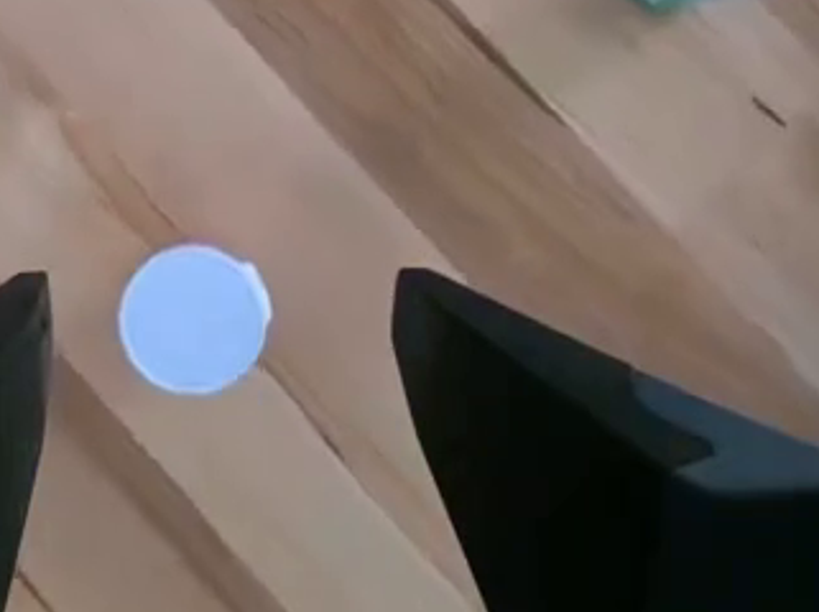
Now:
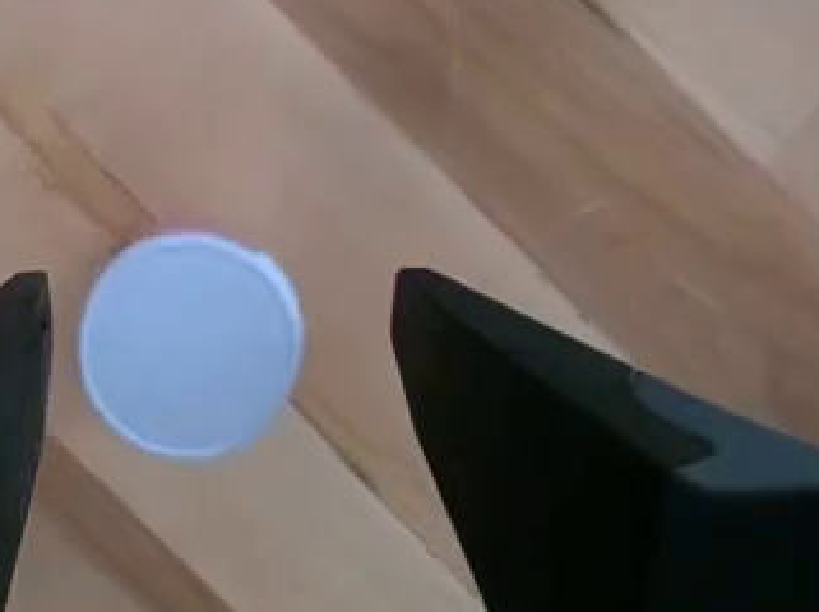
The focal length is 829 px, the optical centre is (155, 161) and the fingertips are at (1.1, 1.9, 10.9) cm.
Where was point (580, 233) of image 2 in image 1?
[518, 272]
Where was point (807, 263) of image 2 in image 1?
[702, 310]
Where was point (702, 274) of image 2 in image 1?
[618, 312]
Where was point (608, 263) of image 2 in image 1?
[541, 298]
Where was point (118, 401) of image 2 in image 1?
[146, 358]
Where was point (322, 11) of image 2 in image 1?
[323, 92]
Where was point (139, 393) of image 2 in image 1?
[160, 353]
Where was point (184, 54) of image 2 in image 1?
[215, 118]
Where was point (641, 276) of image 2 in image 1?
[567, 311]
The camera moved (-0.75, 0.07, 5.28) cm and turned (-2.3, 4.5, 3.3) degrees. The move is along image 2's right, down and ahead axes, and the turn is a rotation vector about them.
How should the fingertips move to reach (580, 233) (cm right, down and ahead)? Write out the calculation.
Match in image 1: (518, 272)
Lens distortion: small
With the camera's turn undone = (518, 272) rotated by (2.3, -4.5, -3.3) degrees = (446, 217)
Shift in x = 446 − 580 = -134 px
Pixels from centre = 446 − 155 = 291 px
Depth = (focal length × move right − pixels from centre × move ahead) / shift = (829 × (-0.75) − 291 × 5.28) / (-134) = (-621.75 − 1536.48) / (-134) = -2158.23 / (-134) = 16.1 cm
Right of the camera = (x − centre x) × depth / focal length = (580 − 155) × 16.1 / 829 = 8.3 cm
Down from the camera = (y − centre y) × depth / focal length = (233 − 161) × 16.1 / 829 = 1.4 cm
Offset = (right, down, depth) − fingertips = (8.3, 1.4, 16.1) − (1.1, 1.9, 10.9) = (7.2, -0.5, 5.2) cm
Between the fingers? no
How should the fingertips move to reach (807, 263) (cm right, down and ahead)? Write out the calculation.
Match in image 1: (702, 310)
Lens distortion: small
With the camera's turn undone = (702, 310) rotated by (2.3, -4.5, -3.3) degrees = (617, 242)
Shift in x = 617 − 807 = -190 px
Pixels from centre = 617 − 155 = 462 px
Depth = (focal length × move right − pixels from centre × move ahead) / shift = (829 × (-0.75) − 462 × 5.28) / (-190) = (-621.75 − 2439.36) / (-190) = -3061.11 / (-190) = 16.1 cm
Right of the camera = (x − centre x) × depth / focal length = (807 − 155) × 16.1 / 829 = 12.7 cm
Down from the camera = (y − centre y) × depth / focal length = (263 − 161) × 16.1 / 829 = 2.0 cm
Offset = (right, down, depth) − fingertips = (12.7, 2.0, 16.1) − (1.1, 1.9, 10.9) = (11.6, 0.1, 5.2) cm
Between the fingers? no
